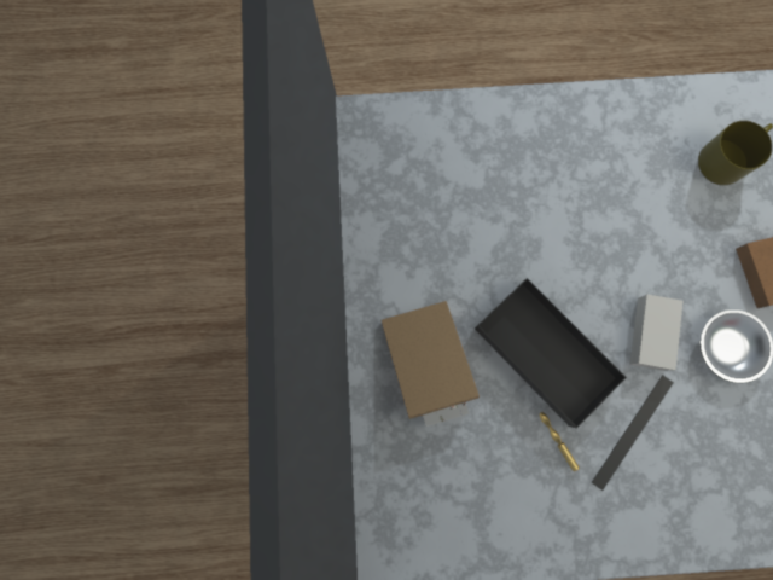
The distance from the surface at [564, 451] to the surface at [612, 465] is 3.1 inches.
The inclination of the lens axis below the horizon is 80°.
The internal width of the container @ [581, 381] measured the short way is 4.1 inches.
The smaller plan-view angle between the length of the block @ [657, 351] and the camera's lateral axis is 79°.
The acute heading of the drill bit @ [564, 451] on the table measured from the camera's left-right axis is 59°.
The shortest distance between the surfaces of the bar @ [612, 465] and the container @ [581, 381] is 2.1 inches.
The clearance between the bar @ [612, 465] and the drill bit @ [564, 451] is 1.1 inches.
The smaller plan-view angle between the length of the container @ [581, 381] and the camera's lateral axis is 47°.
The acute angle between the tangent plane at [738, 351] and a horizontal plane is 0°.
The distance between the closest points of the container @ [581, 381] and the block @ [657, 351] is 1.2 inches.
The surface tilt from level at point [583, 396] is 1°.
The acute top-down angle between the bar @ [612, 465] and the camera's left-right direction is 53°.
